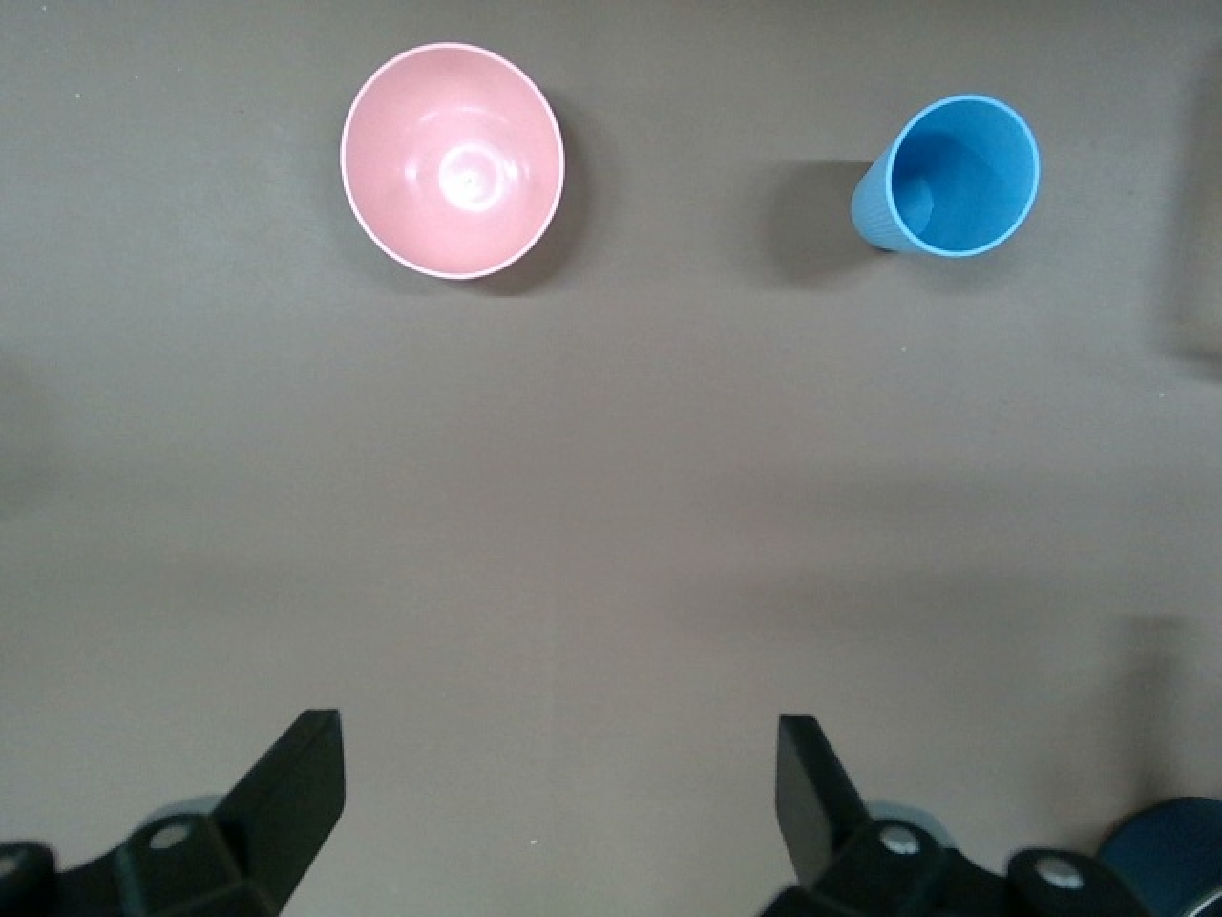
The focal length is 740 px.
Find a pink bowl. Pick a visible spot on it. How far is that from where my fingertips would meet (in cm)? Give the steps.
Where the fingertips would meet: pixel (567, 730), depth ≈ 16.4 cm
Pink bowl: pixel (453, 161), depth ≈ 48.1 cm
Ahead = object depth - fingertip depth = 48.1 - 16.4 = 31.7 cm
Right of the fingertips ≈ -9.5 cm
Down from the fingertips ≈ -25.6 cm
Straight-line distance = √(ahead² + right² + down²) = √(31.7² + (-9.5)² + (-25.6)²) = 41.8 cm
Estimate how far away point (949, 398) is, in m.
0.515
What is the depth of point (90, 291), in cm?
51.1
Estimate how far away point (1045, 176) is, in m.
0.487
